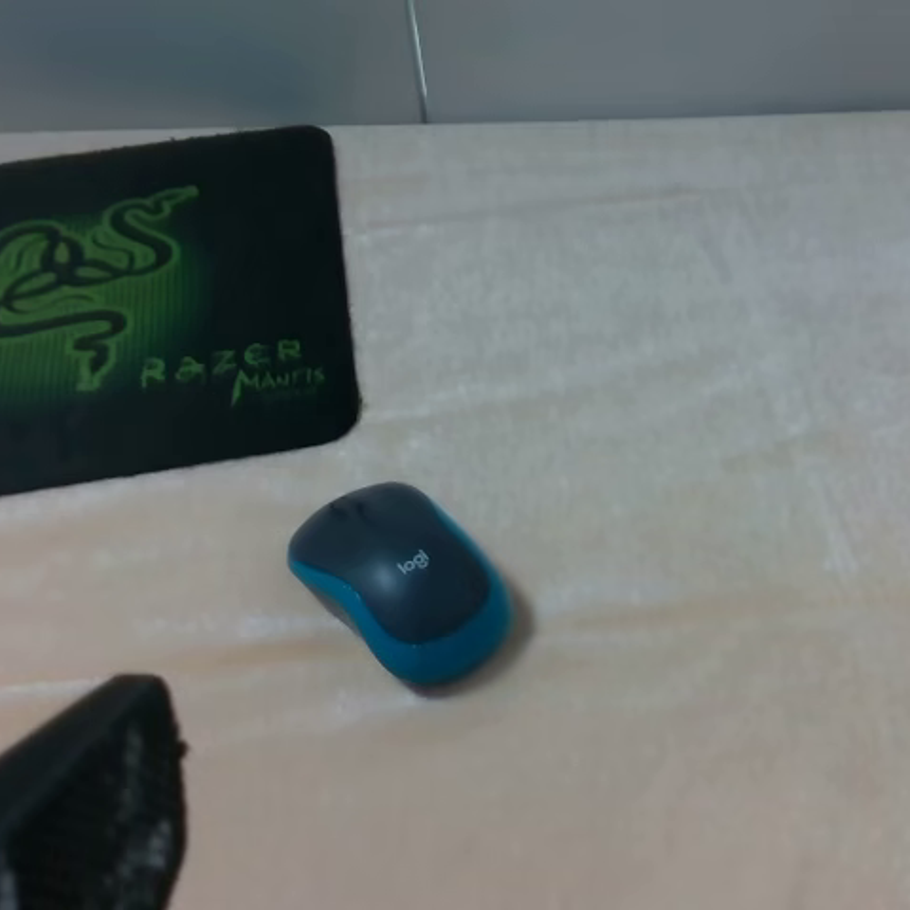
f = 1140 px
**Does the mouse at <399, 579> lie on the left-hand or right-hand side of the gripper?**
left

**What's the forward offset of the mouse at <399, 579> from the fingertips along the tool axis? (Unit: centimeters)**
25.1cm

